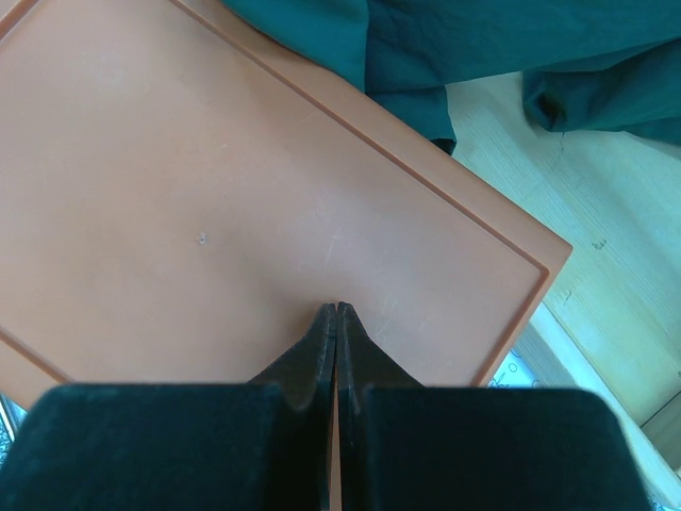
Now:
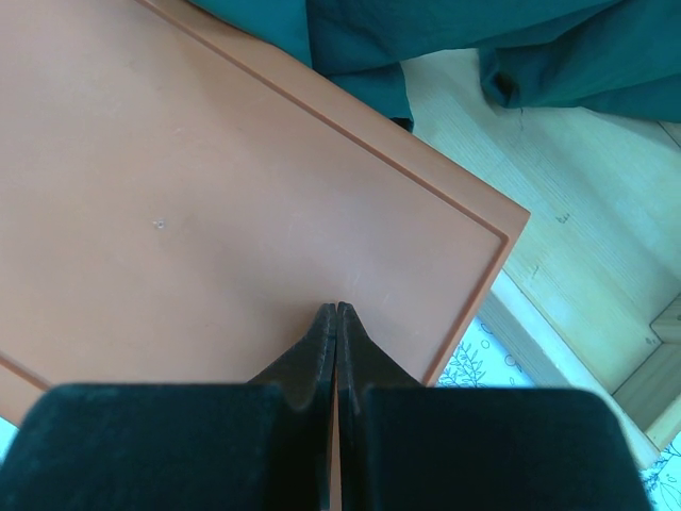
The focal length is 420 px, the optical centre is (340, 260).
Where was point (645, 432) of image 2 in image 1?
[676, 471]
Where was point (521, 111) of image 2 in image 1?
[563, 133]
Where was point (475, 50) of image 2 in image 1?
[521, 72]
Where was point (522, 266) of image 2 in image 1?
[555, 291]
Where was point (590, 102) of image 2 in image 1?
[634, 128]
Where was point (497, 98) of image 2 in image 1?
[540, 120]
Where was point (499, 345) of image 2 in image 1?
[527, 370]
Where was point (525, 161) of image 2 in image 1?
[563, 184]
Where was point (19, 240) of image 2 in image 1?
[79, 253]
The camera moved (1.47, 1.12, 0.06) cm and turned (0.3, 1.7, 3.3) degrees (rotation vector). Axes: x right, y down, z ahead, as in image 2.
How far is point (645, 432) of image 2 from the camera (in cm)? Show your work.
In image 1: (676, 471)
Lens distortion: small
Without the rotation = (676, 471) rotated by (-0.3, -1.7, -3.3) degrees = (668, 450)
Parallax in x = 668 − 645 = 23 px
Pixels from centre = 668 − 340 = 328 px
Depth = (focal length × move right − pixels from centre × move ahead) ÷ parallax = (420 × 1.47 − 328 × 0.06) ÷ 23 = (617.4 − 19.68) ÷ 23 = 597.72 ÷ 23 = 26.0 cm
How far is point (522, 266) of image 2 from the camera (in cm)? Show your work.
In image 1: (555, 291)
Lens distortion: small
Without the rotation = (555, 291) rotated by (-0.3, -1.7, -3.3) degrees = (541, 281)
Parallax in x = 541 − 522 = 19 px
Pixels from centre = 541 − 340 = 201 px
Depth = (focal length × move right − pixels from centre × move ahead) ÷ parallax = (420 × 1.47 − 201 × 0.06) ÷ 19 = (617.4 − 12.06) ÷ 19 = 605.34 ÷ 19 = 31.9 cm
